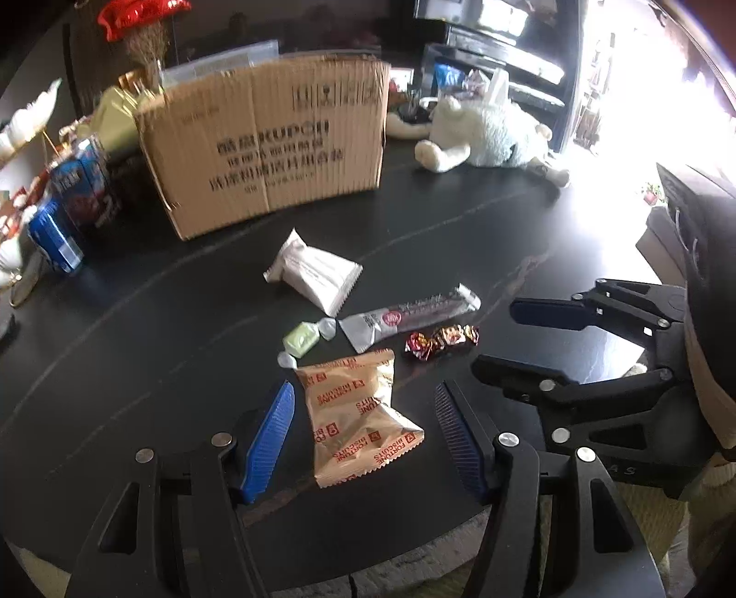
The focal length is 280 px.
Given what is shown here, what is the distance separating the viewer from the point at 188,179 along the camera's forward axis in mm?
199

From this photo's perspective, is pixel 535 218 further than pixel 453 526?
Yes

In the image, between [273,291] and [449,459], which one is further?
[273,291]

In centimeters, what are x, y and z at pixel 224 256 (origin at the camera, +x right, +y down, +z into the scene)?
(-13.6, -5.5, 24.7)

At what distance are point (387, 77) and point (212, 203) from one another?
0.205 metres

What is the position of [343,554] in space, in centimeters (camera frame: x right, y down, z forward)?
(-1.3, 15.0, 12.8)

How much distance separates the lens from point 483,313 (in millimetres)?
230

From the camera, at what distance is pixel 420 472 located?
161mm

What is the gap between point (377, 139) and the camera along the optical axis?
250 mm

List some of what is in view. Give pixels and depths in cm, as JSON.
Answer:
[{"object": "white plush toy", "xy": [488, 134], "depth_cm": 32.5}, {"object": "green candy", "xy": [301, 338], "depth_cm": 19.6}, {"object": "black table", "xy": [138, 331], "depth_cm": 19.6}, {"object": "tan biscuit packet", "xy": [359, 414], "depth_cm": 14.5}, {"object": "silver-and-dark bar", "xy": [410, 318], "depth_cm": 20.3}, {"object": "red-gold wrapped candies", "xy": [442, 341], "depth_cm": 19.3}]

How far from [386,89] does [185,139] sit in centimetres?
18.7

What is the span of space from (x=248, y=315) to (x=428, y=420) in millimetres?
158

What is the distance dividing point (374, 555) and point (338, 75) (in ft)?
1.179

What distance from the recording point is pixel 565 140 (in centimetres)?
139.3

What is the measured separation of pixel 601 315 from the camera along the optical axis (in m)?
0.121

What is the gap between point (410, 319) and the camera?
0.203m

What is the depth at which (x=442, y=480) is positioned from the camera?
0.518 feet
